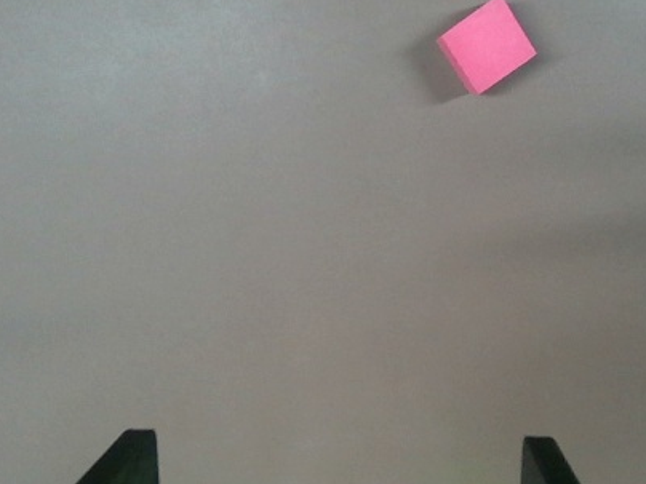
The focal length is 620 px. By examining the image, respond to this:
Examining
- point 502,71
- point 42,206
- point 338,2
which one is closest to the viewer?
point 502,71

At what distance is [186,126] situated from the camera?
0.613 m

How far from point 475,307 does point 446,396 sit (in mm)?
106

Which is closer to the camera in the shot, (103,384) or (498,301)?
(498,301)

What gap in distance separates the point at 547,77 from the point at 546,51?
2.3 cm

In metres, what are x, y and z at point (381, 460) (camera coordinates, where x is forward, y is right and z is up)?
(0.686, 0.066, -0.243)

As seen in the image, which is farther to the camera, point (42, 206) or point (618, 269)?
point (42, 206)

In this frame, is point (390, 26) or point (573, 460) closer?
point (390, 26)

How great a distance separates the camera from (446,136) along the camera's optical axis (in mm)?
587

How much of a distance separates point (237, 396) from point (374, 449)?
16.2cm

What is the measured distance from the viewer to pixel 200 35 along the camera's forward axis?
0.589 meters

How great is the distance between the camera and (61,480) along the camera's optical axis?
737 mm

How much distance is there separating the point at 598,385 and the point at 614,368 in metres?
0.026

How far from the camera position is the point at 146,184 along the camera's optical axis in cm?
63.2

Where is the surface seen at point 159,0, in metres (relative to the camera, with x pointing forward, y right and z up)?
(0.585, -0.150, 0.224)

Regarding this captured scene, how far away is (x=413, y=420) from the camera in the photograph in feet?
2.197

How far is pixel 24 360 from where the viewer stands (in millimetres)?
699

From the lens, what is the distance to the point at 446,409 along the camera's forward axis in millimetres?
662

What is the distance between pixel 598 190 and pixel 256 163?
33.6cm

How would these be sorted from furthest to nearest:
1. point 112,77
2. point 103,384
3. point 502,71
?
1. point 103,384
2. point 112,77
3. point 502,71

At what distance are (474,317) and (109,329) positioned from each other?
1.262 ft

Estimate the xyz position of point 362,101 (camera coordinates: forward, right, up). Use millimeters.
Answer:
(588, 38, 134)

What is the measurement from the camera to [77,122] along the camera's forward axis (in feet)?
2.046
